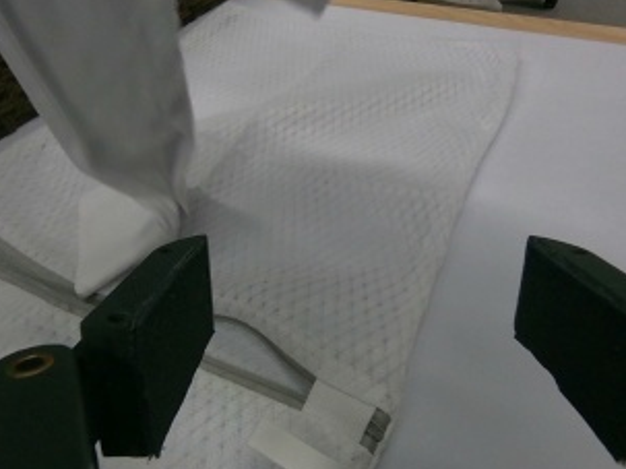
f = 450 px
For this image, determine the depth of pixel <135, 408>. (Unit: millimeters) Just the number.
68
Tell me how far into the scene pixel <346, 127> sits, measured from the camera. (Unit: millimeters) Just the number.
285
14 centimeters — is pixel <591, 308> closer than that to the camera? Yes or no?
Yes
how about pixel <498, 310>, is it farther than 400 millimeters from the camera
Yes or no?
No
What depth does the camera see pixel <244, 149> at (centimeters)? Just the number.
27.4
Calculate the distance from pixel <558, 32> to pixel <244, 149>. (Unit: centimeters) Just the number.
31.8
